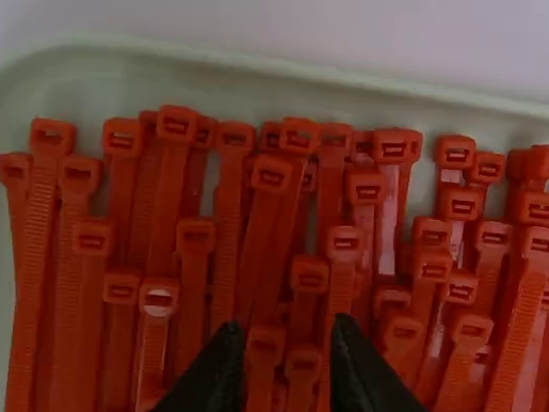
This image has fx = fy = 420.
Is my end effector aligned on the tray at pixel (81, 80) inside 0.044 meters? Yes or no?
no

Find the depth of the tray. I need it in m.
0.102 meters

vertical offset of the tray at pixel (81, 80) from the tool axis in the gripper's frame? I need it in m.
up 0.052 meters

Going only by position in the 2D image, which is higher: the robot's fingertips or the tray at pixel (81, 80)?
the tray at pixel (81, 80)

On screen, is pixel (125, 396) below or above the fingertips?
below

